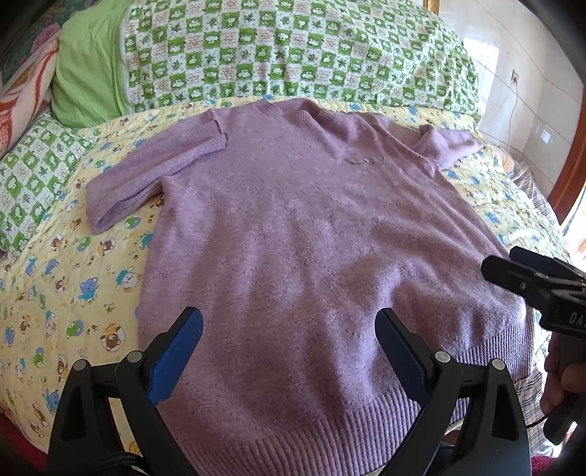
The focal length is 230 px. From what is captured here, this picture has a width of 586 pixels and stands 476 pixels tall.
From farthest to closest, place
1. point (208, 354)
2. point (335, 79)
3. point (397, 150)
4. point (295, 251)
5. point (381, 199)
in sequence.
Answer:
1. point (335, 79)
2. point (397, 150)
3. point (381, 199)
4. point (295, 251)
5. point (208, 354)

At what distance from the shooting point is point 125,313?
17.7cm

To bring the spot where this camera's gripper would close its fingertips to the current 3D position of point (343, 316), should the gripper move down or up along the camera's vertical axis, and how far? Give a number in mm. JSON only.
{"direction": "down", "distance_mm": 24}

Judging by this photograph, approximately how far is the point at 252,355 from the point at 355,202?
0.232 metres

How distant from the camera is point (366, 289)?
0.204 metres

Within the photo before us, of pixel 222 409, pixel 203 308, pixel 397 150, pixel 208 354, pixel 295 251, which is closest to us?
pixel 222 409

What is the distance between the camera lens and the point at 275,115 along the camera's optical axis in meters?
0.398

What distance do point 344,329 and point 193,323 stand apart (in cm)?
12.0

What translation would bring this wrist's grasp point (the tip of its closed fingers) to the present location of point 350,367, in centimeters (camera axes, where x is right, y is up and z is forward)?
(4.7, -5.7, 1.8)

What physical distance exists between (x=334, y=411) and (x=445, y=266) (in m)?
0.207

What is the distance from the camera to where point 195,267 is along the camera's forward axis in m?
0.209

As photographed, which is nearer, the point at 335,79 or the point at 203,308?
the point at 203,308

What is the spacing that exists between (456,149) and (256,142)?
48.3 centimetres

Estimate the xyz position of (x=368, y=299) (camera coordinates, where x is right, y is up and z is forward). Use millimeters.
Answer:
(73, -49, 194)

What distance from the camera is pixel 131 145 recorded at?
0.349 m

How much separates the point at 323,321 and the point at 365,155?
334 millimetres

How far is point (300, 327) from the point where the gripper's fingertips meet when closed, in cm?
5.2

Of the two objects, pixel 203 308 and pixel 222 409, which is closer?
pixel 222 409

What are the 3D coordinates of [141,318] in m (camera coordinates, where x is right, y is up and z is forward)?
(-0.128, -0.063, 0.160)

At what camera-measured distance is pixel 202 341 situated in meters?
0.163

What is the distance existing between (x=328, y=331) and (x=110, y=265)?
0.840 ft

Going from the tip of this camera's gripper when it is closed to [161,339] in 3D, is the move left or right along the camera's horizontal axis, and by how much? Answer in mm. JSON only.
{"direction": "left", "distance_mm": 52}

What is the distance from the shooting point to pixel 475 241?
245 millimetres

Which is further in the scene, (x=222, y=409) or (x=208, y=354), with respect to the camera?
(x=208, y=354)

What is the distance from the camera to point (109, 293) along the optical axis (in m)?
0.189

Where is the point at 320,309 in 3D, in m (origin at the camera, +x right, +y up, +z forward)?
(0.027, -0.053, 0.186)

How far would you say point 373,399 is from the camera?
5.29 inches
